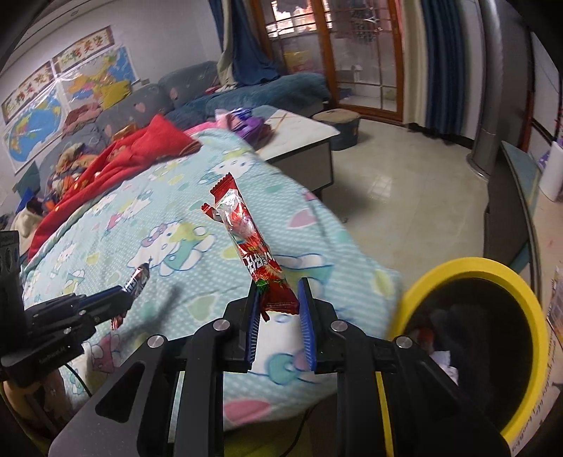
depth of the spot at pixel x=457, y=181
Approximately 100.1cm
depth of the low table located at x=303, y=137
Approximately 72.6cm
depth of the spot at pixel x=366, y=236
Approximately 89.1cm
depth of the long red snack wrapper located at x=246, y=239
Approximately 13.1cm
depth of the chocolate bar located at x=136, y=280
Approximately 16.1cm
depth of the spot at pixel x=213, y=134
Approximately 47.7cm
